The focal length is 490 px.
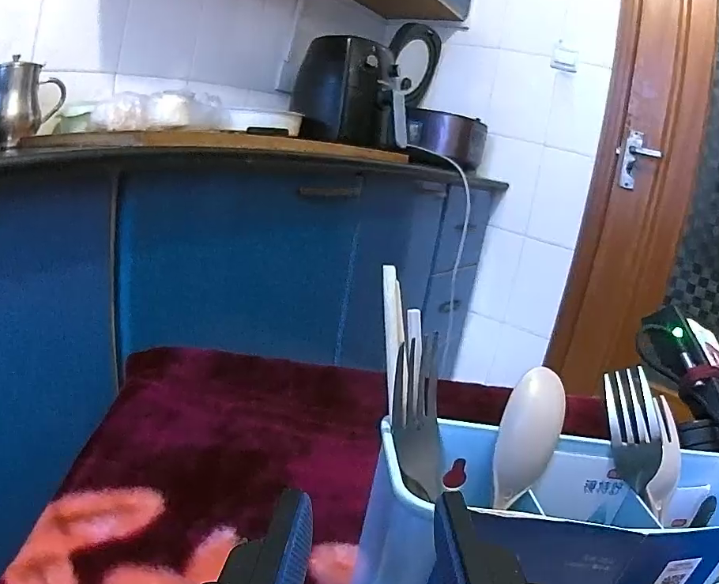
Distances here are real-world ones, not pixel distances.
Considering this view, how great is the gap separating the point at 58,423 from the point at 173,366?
18.2 centimetres

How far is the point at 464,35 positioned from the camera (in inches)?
56.94

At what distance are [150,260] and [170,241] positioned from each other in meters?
0.033

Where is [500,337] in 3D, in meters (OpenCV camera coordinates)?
(0.464, 0.144, 1.559)

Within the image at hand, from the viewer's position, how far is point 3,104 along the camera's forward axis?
0.610 m

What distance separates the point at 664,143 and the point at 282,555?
4.869ft

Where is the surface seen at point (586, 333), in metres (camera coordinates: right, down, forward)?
(0.693, 0.109, 1.377)

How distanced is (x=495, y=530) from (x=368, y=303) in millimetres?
866

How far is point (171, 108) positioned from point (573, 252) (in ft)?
3.825

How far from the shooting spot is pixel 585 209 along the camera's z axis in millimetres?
1334

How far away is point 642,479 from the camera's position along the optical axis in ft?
0.604

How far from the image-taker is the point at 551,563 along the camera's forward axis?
124 mm

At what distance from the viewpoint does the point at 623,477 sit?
188mm

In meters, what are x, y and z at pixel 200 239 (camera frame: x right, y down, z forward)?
(-0.194, -0.069, 0.577)

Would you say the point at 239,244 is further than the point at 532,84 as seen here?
No

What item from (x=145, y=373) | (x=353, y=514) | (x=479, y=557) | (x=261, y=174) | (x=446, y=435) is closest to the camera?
(x=479, y=557)

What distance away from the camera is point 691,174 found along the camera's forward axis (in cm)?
113.7

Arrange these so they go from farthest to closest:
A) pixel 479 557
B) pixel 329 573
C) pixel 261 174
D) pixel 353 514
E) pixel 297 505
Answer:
1. pixel 261 174
2. pixel 353 514
3. pixel 329 573
4. pixel 297 505
5. pixel 479 557

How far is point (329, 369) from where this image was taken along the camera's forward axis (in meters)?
0.461

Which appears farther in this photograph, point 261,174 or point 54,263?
point 261,174

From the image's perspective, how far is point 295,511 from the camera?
10.2 cm

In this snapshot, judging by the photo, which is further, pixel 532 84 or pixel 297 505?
pixel 532 84

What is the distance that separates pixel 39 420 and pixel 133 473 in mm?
251
